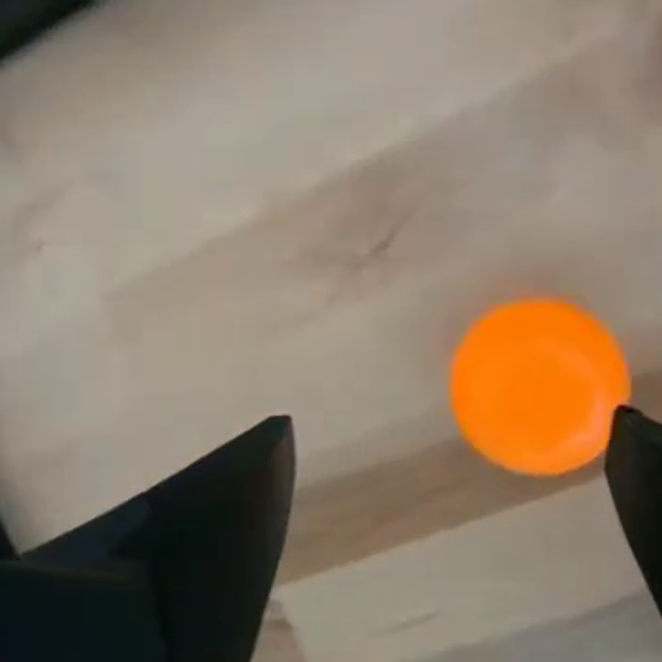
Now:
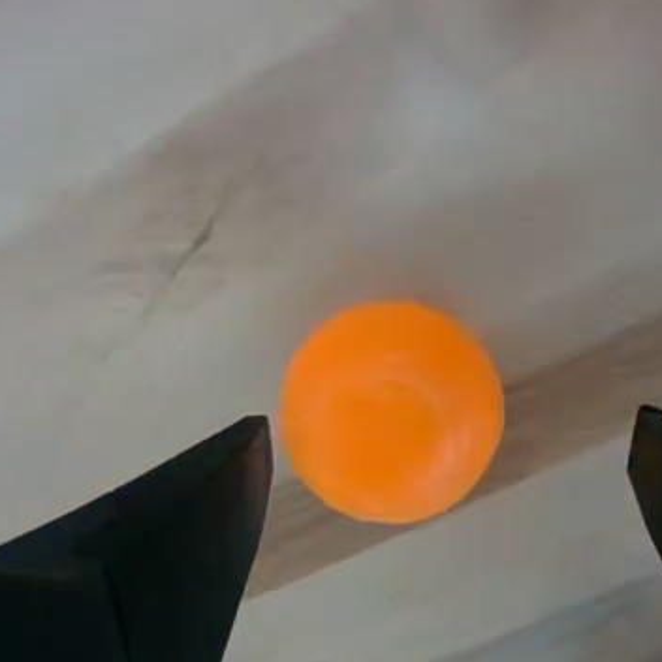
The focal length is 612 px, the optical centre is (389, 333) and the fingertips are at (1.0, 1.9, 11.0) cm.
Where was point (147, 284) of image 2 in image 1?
[336, 275]
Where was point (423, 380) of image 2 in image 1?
[571, 360]
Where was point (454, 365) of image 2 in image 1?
[596, 351]
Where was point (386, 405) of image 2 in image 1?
[537, 379]
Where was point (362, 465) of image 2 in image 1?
[515, 427]
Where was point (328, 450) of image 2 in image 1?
[489, 415]
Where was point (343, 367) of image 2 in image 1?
[507, 346]
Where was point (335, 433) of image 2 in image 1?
[497, 400]
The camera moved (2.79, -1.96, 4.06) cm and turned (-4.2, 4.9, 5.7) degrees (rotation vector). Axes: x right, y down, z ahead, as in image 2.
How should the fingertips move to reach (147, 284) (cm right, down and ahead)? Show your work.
Same point in image 1: (336, 275)
Lens distortion: small
With the camera's turn undone = (336, 275) rotated by (4.2, -4.9, -5.7) degrees = (274, 237)
Shift in x = 274 − 147 = 127 px
Pixels from centre = 274 − 389 = -115 px
Depth = (focal length × move right − pixels from centre × move ahead) / shift = (612 × 2.79 − (-115) × 4.06) / 127 = (1707.48 − (-466.9)) / 127 = 2174.38 / 127 = 17.1 cm
Right of the camera = (x − centre x) × depth / focal length = (147 − 389) × 17.1 / 612 = -6.8 cm
Down from the camera = (y − centre y) × depth / focal length = (284 − 333) × 17.1 / 612 = -1.4 cm
Offset = (right, down, depth) − fingertips = (-6.8, -1.4, 17.1) − (1.0, 1.9, 11.0) = (-7.8, -3.3, 6.1) cm
Would the fingertips close on that exact spot? no
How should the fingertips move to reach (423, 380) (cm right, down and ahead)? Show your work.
Same point in image 1: (571, 360)
Lens distortion: small
With the camera's turn undone = (571, 360) rotated by (4.2, -4.9, -5.7) degrees = (515, 300)
Shift in x = 515 − 423 = 92 px
Pixels from centre = 515 − 389 = 126 px
Depth = (focal length × move right − pixels from centre × move ahead) / shift = (612 × 2.79 − 126 × 4.06) / 92 = (1707.48 − 511.56) / 92 = 1195.92 / 92 = 13.0 cm
Right of the camera = (x − centre x) × depth / focal length = (423 − 389) × 13.0 / 612 = 0.7 cm
Down from the camera = (y − centre y) × depth / focal length = (380 − 333) × 13.0 / 612 = 1.0 cm
Offset = (right, down, depth) − fingertips = (0.7, 1.0, 13.0) − (1.0, 1.9, 11.0) = (-0.3, -0.9, 2.0) cm
Would the fingertips close on that exact spot? no
